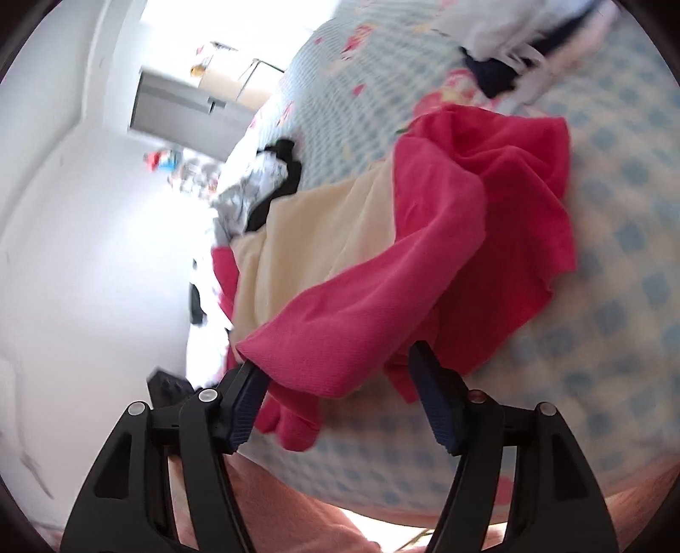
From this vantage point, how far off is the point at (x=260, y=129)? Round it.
97 cm.
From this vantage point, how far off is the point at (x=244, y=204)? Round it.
55 cm.
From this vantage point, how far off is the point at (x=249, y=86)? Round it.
167 cm.
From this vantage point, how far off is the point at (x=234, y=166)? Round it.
117 cm.
